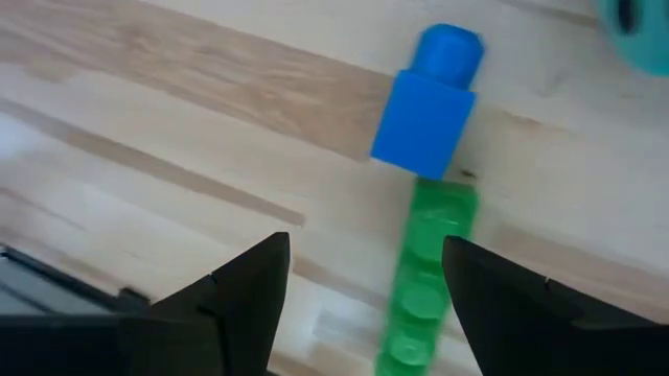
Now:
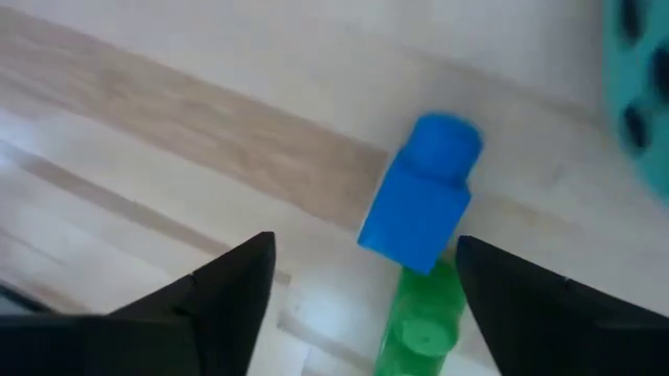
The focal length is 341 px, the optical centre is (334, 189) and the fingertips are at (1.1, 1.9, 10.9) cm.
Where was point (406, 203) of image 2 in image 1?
[415, 110]
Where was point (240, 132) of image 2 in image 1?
[255, 73]
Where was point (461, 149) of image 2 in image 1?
[464, 55]
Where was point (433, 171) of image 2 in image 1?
[439, 77]
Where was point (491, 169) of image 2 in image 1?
[492, 80]
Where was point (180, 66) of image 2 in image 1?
[195, 13]
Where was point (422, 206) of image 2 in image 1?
[430, 111]
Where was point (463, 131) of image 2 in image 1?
[465, 37]
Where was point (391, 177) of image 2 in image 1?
[399, 88]
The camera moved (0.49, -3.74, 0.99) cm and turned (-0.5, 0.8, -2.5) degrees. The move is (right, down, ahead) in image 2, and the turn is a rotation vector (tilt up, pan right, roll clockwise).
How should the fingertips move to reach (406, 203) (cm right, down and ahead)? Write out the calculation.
In image 1: (415, 110)
Lens distortion: small
Without the rotation = (415, 110) rotated by (0.5, -0.8, 2.5) degrees = (414, 111)
Shift in y = 111 − 203 = -92 px
Pixels from centre = 111 − 189 = -78 px
Depth = (focal length × move down − pixels from centre × move ahead) ÷ shift = (341 × (-3.74) − (-78) × 0.99) ÷ (-92) = (-1275.34 − (-77.22)) ÷ (-92) = -1198.12 ÷ (-92) = 13.0 cm
Right of the camera = (x − centre x) × depth ÷ focal length = (406 − 334) × 13.0 ÷ 341 = 2.7 cm
Down from the camera = (y − centre y) × depth ÷ focal length = (203 − 189) × 13.0 ÷ 341 = 0.5 cm
Offset = (right, down, depth) − fingertips = (2.7, 0.5, 13.0) − (1.1, 1.9, 10.9) = (1.6, -1.4, 2.1) cm
Would the fingertips close on that exact spot? no
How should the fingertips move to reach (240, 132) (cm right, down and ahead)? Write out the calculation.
In image 1: (255, 73)
Lens distortion: small
Without the rotation = (255, 73) rotated by (0.5, -0.8, 2.5) degrees = (255, 66)
Shift in y = 66 − 132 = -66 px
Pixels from centre = 66 − 189 = -123 px
Depth = (focal length × move down − pixels from centre × move ahead) ÷ shift = (341 × (-3.74) − (-123) × 0.99) ÷ (-66) = (-1275.34 − (-121.77)) ÷ (-66) = -1153.57 ÷ (-66) = 17.5 cm
Right of the camera = (x − centre x) × depth ÷ focal length = (240 − 334) × 17.5 ÷ 341 = -4.8 cm
Down from the camera = (y − centre y) × depth ÷ focal length = (132 − 189) × 17.5 ÷ 341 = -2.9 cm
Offset = (right, down, depth) − fingertips = (-4.8, -2.9, 17.5) − (1.1, 1.9, 10.9) = (-5.9, -4.8, 6.6) cm
Would the fingertips close on that exact spot? no
